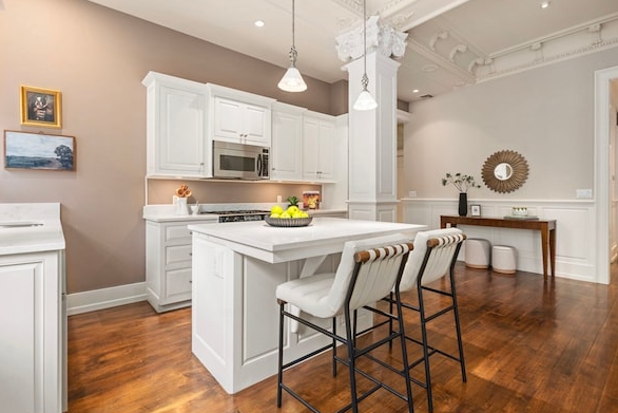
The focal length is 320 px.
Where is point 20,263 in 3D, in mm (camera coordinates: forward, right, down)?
(1332, -1180, 232)

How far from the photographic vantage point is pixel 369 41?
3.42m

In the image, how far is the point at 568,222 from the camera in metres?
4.28

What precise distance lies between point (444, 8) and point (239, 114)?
8.14 ft

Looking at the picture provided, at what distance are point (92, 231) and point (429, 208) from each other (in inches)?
201

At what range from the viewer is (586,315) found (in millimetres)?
2915

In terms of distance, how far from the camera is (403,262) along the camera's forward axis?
5.23 ft

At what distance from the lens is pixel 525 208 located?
4.54 m

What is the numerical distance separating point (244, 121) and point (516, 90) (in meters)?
4.09

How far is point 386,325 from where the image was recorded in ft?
8.89

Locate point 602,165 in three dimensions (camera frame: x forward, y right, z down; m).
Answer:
(3.91, 3.70, -0.52)

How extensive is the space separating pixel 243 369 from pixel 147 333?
1249 mm

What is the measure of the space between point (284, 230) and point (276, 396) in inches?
36.9

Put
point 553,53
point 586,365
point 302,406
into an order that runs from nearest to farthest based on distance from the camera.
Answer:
1. point 302,406
2. point 586,365
3. point 553,53

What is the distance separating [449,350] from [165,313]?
2563mm

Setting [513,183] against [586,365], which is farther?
[513,183]

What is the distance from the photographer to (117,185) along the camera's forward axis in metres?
3.39

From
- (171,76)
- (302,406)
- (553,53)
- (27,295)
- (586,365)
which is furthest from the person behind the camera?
(553,53)

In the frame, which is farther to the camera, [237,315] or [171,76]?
[171,76]

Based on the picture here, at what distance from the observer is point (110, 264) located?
11.0 ft

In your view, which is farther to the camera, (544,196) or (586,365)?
(544,196)

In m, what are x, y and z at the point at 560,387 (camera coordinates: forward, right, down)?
(1.84, 1.47, 1.05)

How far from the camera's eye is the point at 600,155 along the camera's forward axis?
3921mm
